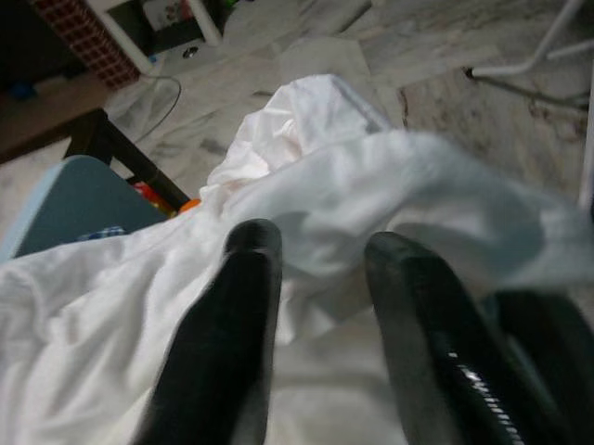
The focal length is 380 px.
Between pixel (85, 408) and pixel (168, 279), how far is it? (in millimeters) Roughly 64mm in a straight line.
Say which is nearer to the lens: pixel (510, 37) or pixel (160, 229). Pixel (160, 229) sits closer.
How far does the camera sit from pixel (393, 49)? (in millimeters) That's 1178mm.
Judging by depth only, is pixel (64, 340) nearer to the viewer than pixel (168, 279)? Yep
